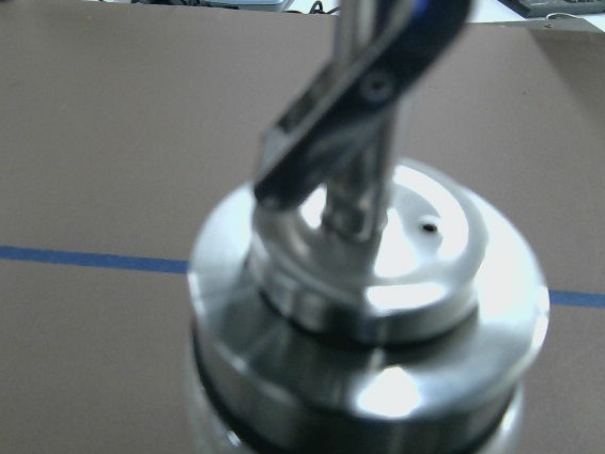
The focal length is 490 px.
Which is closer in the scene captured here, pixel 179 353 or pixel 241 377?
pixel 241 377

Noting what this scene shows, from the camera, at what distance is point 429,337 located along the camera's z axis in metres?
0.113

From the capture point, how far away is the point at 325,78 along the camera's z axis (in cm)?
9.5

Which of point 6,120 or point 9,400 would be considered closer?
point 9,400

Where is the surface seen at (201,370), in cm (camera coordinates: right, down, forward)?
(-2.7, 3.8, 12.9)

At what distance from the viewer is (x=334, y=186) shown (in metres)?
0.110

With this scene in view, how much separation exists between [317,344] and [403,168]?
0.175 ft

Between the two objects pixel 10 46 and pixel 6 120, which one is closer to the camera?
pixel 6 120

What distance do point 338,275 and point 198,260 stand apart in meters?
0.042

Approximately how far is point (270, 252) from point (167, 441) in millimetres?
139

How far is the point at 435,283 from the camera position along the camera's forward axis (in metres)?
0.111

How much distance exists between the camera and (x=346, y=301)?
0.108 metres

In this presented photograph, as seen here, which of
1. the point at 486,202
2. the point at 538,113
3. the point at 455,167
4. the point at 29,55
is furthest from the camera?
the point at 29,55

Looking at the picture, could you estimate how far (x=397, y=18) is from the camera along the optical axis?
0.265 ft

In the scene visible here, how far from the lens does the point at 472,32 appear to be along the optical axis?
56.3 cm

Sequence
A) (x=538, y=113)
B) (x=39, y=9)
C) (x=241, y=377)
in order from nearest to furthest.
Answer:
(x=241, y=377), (x=538, y=113), (x=39, y=9)

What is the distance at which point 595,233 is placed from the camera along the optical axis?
0.326m

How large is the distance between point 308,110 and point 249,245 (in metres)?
0.044

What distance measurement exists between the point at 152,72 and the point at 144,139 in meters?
0.113

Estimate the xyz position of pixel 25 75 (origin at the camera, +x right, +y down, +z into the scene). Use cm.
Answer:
(-25.3, -13.9, 44.6)

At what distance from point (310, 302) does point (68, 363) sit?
0.586ft

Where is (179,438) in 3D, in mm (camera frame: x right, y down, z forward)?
(-54, 93, 215)

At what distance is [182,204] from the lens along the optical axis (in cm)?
32.7
